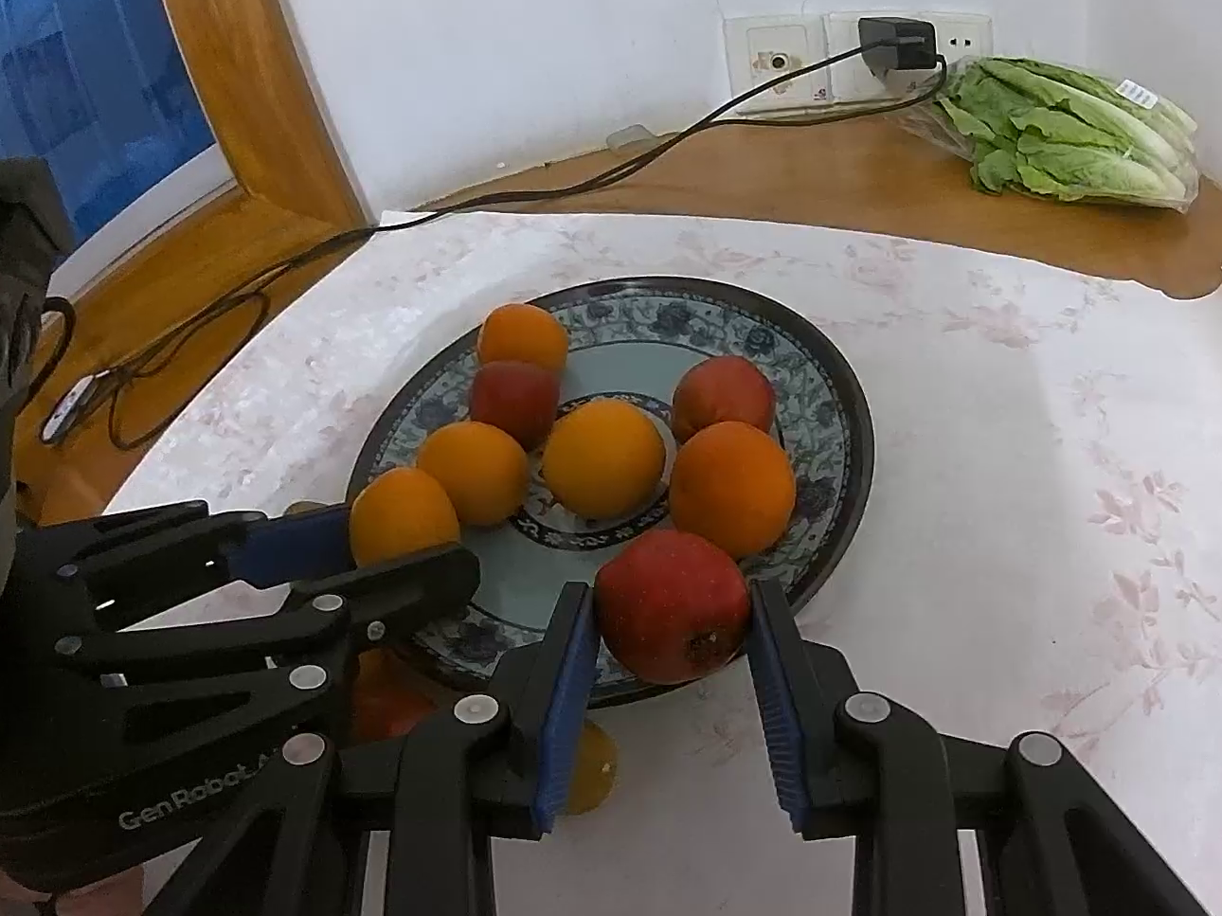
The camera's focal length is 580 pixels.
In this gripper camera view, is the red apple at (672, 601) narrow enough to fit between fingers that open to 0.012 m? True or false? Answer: False
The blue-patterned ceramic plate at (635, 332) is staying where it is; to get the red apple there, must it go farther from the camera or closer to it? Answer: Farther
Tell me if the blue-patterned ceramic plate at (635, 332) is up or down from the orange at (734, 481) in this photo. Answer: Up
